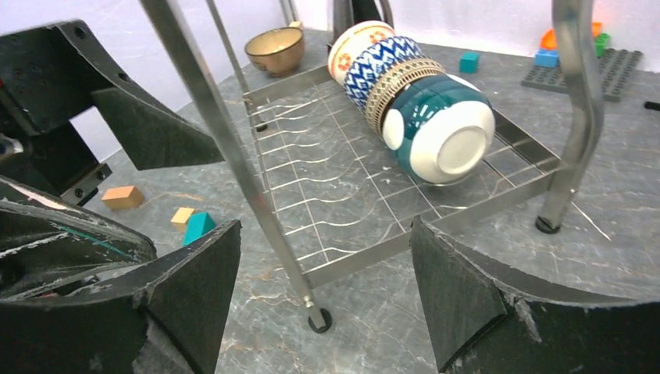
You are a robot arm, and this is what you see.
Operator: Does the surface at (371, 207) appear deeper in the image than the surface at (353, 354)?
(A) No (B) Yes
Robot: B
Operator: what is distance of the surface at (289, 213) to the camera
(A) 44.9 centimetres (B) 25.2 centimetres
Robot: A
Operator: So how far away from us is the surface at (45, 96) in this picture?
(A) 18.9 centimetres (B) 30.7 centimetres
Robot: A
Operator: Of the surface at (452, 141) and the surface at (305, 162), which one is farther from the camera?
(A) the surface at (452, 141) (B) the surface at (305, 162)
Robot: B
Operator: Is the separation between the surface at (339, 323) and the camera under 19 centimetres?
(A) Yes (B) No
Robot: B
